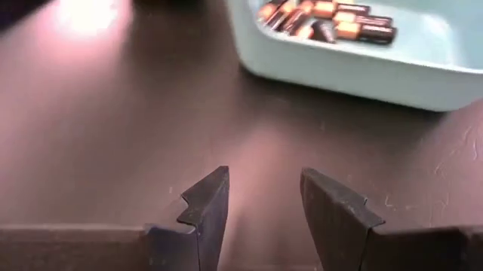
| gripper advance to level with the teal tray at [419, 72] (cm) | 5.7 |
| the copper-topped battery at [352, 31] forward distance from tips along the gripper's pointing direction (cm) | 13.1 |
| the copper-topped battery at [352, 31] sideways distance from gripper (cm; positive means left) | -8.3 |
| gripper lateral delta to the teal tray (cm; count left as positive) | -9.7 |
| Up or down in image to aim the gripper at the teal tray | up |
